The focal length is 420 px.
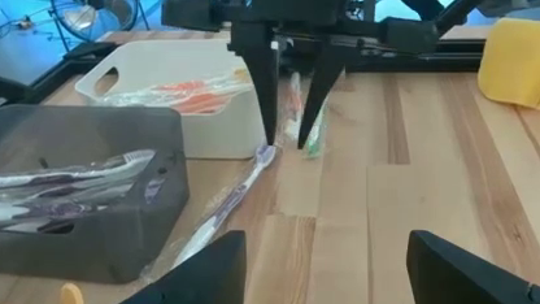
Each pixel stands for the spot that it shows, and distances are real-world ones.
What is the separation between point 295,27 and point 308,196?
16.1 cm

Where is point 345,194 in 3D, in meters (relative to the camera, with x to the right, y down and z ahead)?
(0.070, 0.039, 0.383)

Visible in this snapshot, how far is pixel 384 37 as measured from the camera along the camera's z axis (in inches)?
10.84

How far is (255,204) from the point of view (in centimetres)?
38.4

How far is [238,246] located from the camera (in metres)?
0.09

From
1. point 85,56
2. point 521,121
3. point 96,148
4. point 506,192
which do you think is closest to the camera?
point 506,192

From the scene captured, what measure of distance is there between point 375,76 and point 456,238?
1.005 ft

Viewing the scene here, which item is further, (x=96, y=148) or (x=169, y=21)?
(x=96, y=148)

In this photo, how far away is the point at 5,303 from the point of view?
0.32 m

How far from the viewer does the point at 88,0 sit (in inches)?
127.25

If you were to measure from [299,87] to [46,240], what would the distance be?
0.36 meters

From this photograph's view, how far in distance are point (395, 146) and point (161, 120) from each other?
236 millimetres

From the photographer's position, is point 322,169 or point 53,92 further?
point 53,92

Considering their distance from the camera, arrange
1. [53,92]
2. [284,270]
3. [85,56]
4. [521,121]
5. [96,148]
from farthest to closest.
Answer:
[85,56] → [53,92] → [521,121] → [96,148] → [284,270]

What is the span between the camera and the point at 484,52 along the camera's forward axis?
1.689 ft

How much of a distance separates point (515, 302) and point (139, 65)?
0.52 metres

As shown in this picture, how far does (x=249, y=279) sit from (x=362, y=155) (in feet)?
0.61

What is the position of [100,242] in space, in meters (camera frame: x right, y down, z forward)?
(-0.119, 0.064, 0.300)

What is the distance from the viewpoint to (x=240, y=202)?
39.0 cm

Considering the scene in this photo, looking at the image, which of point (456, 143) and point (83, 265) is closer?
point (83, 265)

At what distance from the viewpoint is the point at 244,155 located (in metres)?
0.44

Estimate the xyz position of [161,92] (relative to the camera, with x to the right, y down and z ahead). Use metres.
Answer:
(-0.114, -0.062, 0.458)

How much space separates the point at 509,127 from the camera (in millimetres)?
445
